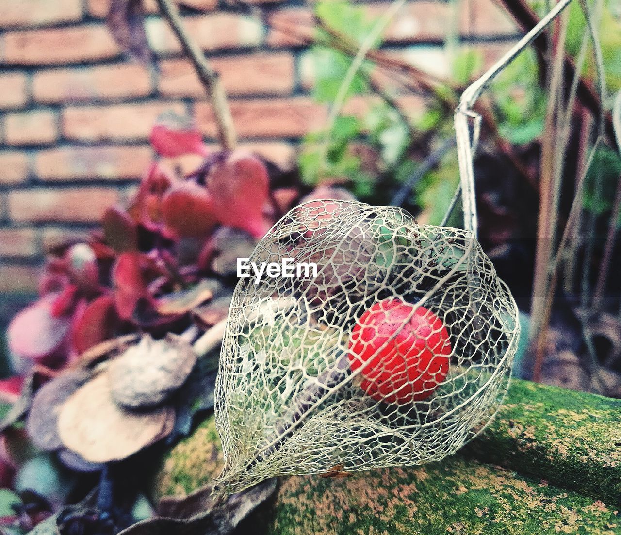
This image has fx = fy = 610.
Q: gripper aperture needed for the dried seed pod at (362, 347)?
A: Somewhere near 4.5 centimeters.
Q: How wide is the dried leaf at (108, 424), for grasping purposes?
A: About 2.2 centimeters, judging by the image.
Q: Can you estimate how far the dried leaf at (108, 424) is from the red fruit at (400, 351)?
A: They're about 6.3 centimeters apart.
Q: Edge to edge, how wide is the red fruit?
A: It's about 1.6 centimeters across.
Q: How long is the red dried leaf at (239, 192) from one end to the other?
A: 2.1 centimeters or so.
